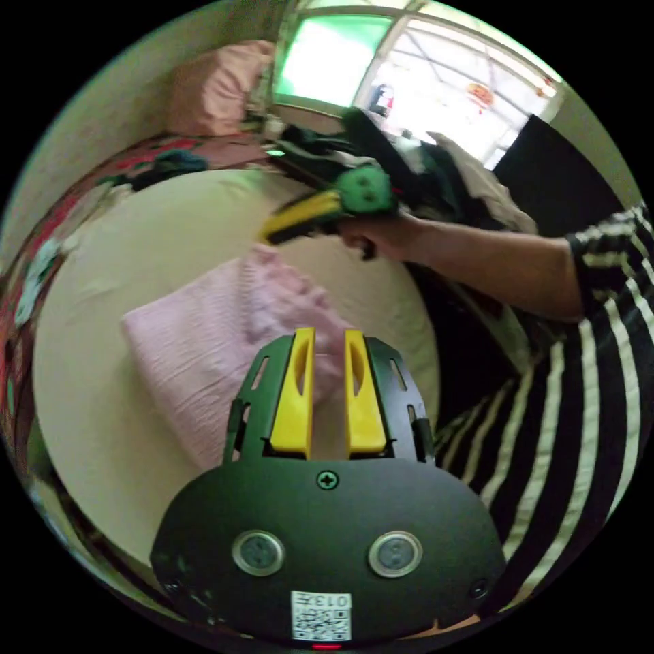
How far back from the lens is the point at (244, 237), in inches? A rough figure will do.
14 inches.
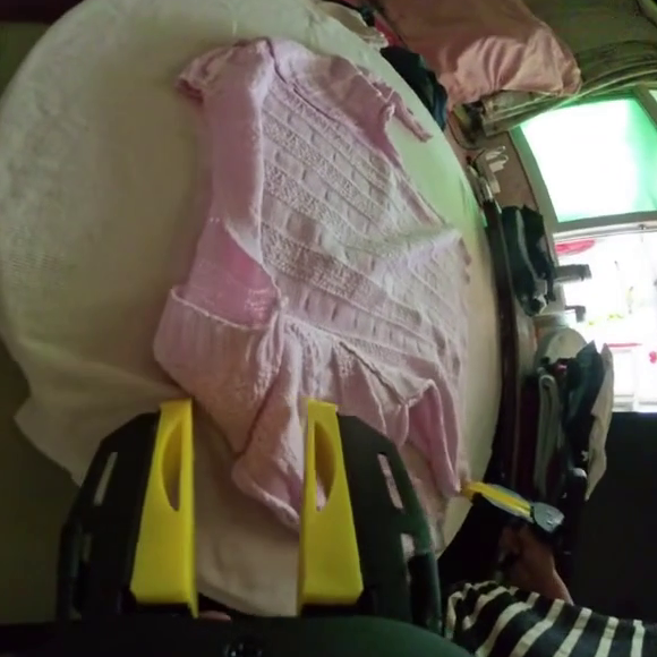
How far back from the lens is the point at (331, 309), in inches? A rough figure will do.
11 inches.
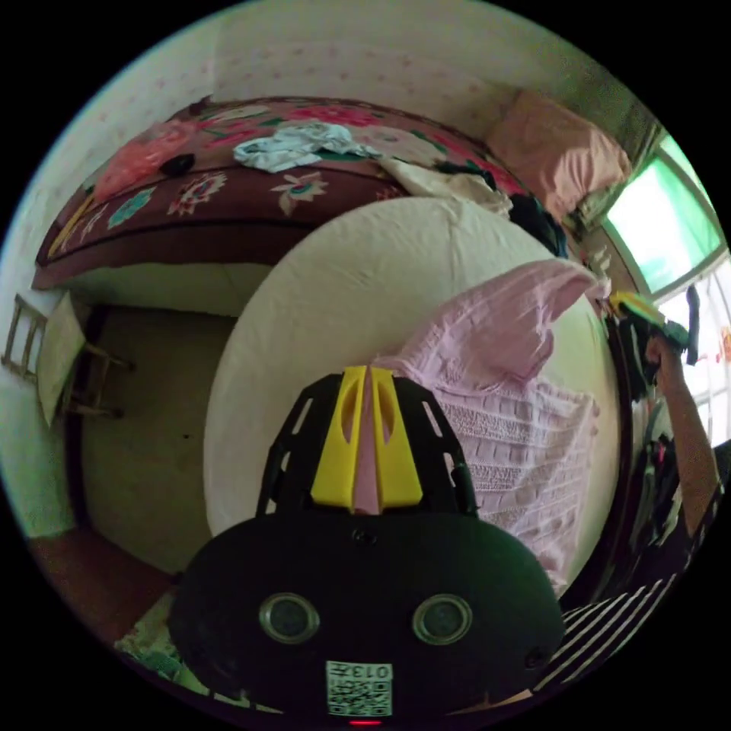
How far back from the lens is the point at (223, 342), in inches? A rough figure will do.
34 inches.
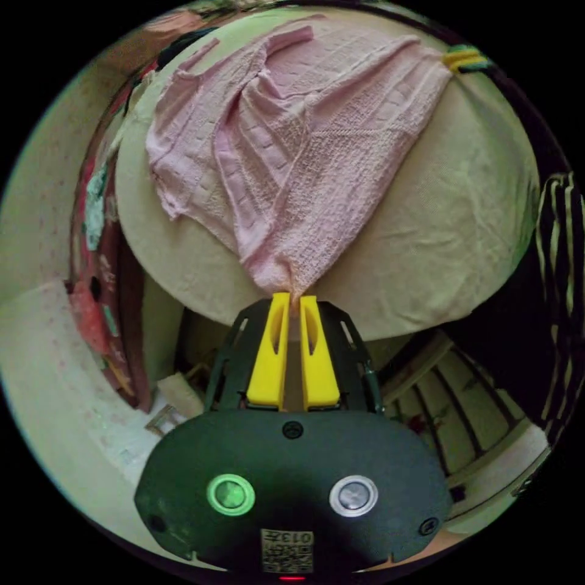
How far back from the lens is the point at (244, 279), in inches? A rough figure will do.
8 inches.
